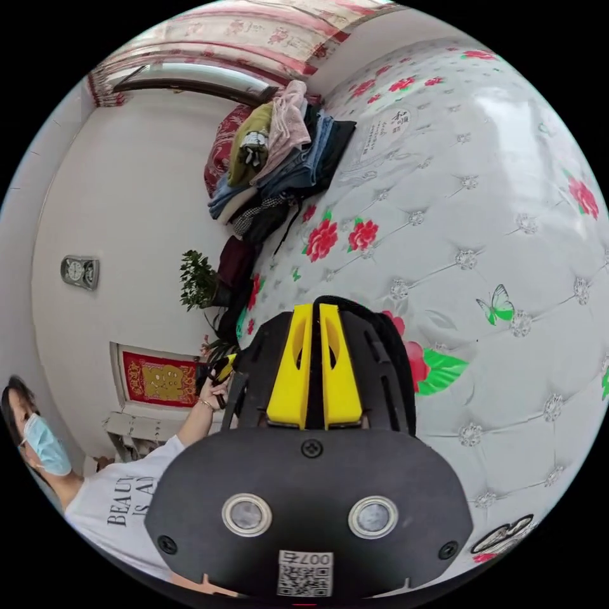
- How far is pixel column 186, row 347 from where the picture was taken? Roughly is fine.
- 59 inches
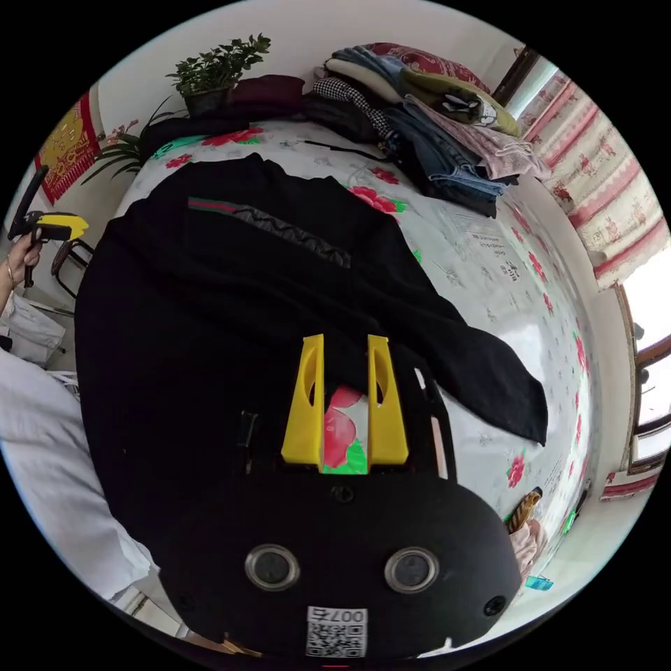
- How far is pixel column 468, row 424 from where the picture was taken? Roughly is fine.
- 10 inches
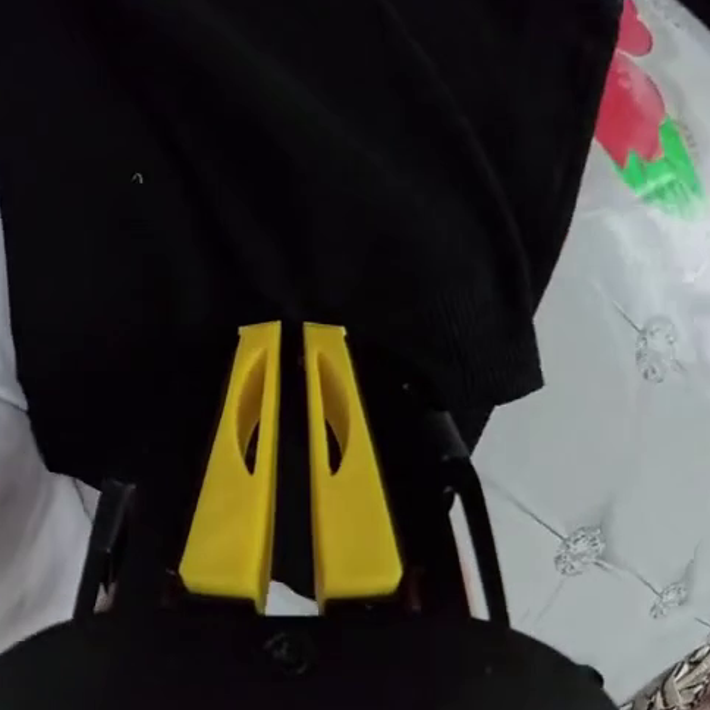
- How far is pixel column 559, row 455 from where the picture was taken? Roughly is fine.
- 8 inches
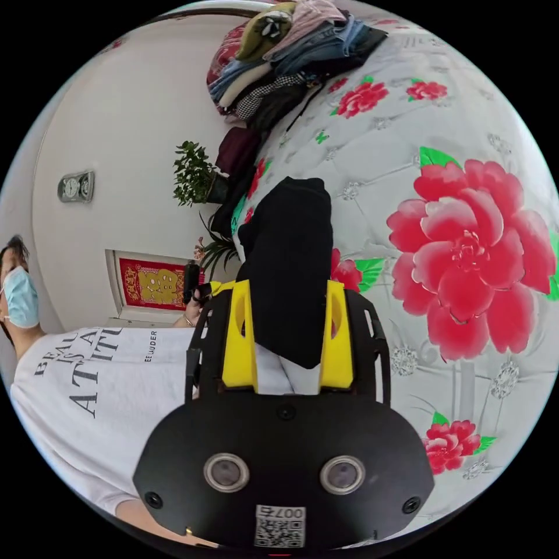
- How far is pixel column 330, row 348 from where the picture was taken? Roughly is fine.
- 3 inches
